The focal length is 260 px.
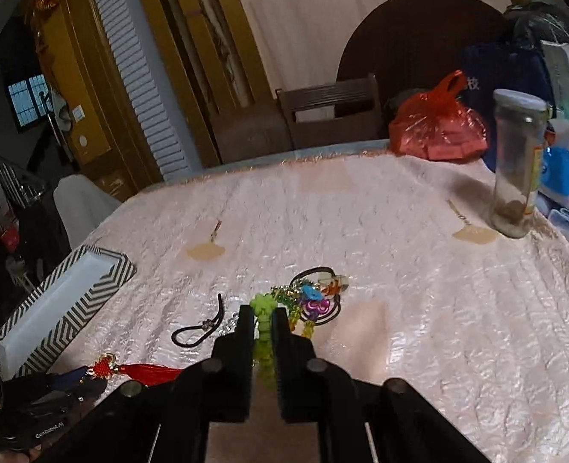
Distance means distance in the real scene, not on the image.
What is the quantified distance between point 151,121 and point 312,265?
124.9cm

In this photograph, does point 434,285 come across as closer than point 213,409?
No

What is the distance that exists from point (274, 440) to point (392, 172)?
46.2cm

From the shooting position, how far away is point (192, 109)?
109.8cm

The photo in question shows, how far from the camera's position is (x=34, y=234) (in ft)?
2.644

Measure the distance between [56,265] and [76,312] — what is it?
40.36 inches

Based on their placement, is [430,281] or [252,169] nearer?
[430,281]

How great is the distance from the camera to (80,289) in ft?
1.238

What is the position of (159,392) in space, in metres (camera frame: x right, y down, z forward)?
(-0.038, 0.051, 0.064)

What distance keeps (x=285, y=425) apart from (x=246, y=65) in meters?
1.184

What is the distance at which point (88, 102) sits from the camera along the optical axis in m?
0.970

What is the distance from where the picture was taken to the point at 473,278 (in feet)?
0.733

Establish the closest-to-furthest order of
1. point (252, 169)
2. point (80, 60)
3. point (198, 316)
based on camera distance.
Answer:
point (198, 316) < point (252, 169) < point (80, 60)

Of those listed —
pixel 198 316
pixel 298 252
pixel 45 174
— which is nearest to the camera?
pixel 198 316

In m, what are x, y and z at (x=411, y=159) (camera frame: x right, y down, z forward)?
(0.256, -0.145, 0.470)

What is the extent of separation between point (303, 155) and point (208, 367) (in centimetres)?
62.0

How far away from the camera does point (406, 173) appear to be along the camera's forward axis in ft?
1.456

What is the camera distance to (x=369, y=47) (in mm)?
880

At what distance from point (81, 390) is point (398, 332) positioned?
318mm

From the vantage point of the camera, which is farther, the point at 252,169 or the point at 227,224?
the point at 252,169

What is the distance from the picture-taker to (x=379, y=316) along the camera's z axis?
223 millimetres

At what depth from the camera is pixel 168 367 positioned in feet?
0.729

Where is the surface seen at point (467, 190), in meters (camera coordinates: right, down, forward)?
(0.300, -0.071, 0.347)
